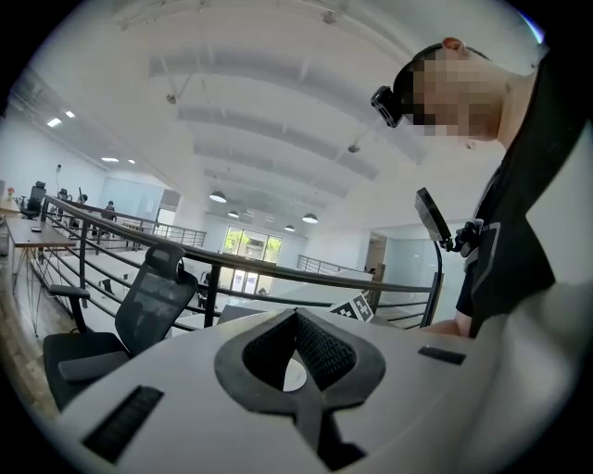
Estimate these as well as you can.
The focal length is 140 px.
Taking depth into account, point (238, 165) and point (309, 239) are 4.8 m apart.
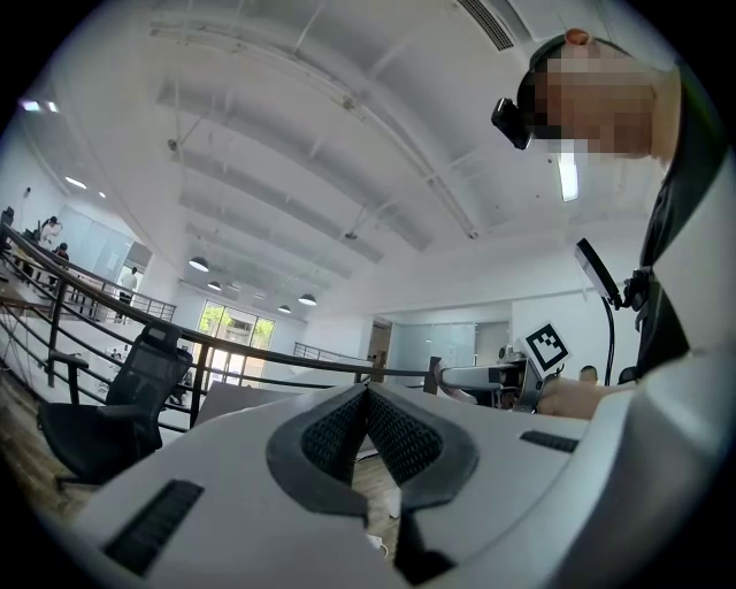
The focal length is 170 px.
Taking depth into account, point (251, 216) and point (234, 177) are 1.3 m apart.
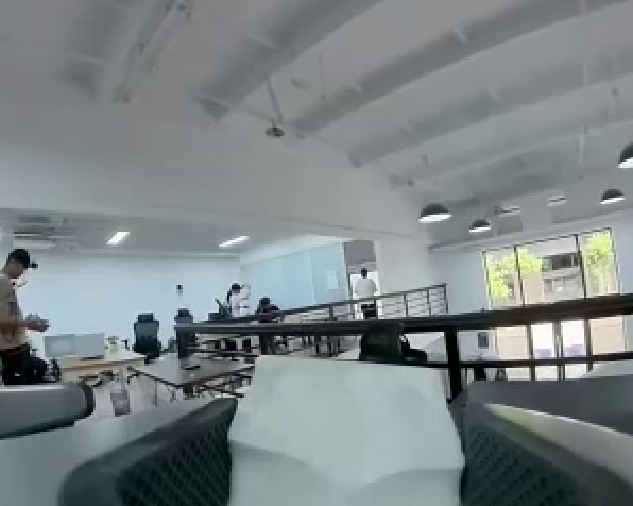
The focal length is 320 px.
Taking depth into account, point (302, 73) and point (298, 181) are 1.8 m apart.
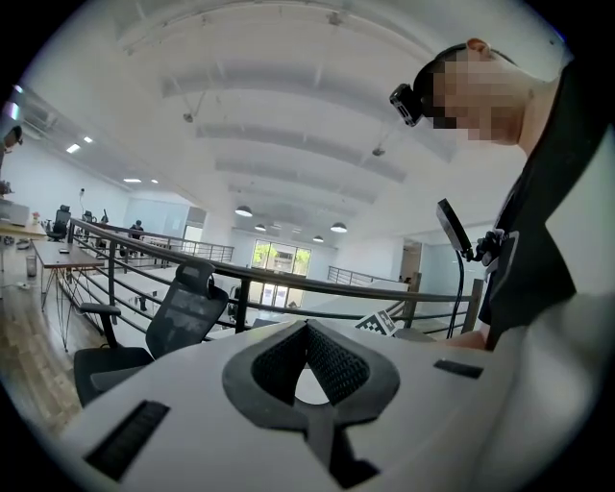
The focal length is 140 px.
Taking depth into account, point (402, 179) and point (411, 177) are 0.3 m apart.
